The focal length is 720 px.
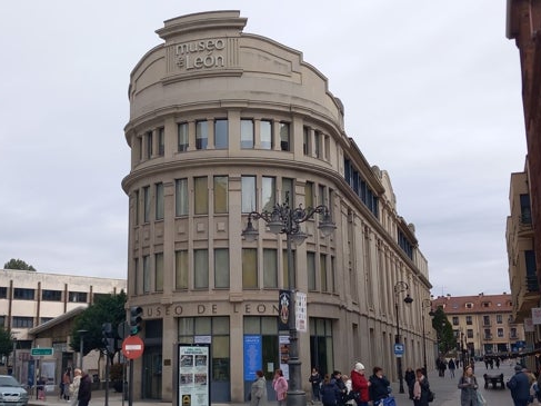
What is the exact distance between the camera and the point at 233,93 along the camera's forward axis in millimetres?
35848

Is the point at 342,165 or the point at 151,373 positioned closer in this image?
the point at 151,373

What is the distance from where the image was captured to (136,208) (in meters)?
38.6

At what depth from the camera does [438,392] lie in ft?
134

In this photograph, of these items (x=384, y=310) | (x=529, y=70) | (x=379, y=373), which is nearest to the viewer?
(x=379, y=373)

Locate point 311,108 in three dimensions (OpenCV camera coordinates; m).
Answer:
(2.16, -4.97, 37.83)

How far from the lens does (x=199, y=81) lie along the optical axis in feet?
119

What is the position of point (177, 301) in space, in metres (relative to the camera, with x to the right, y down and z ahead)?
(-4.51, 4.78, 34.61)

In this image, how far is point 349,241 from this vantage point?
44.0 meters

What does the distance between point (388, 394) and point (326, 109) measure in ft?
76.3

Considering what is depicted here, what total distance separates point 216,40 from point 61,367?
2687 centimetres

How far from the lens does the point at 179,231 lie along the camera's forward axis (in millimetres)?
35550

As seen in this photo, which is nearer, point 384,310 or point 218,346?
point 218,346

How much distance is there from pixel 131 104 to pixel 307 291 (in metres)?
14.5

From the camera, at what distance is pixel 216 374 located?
3371 cm

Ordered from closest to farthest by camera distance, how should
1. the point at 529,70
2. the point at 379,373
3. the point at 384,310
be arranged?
the point at 379,373 → the point at 529,70 → the point at 384,310

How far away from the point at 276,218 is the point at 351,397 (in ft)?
19.6

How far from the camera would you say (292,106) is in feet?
120

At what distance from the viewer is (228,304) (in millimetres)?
34063

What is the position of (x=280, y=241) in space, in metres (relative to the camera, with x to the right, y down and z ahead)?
(0.49, 1.91, 35.33)

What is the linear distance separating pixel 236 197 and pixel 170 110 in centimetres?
567

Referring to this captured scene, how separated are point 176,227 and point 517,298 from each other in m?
30.4

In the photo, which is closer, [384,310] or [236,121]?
[236,121]
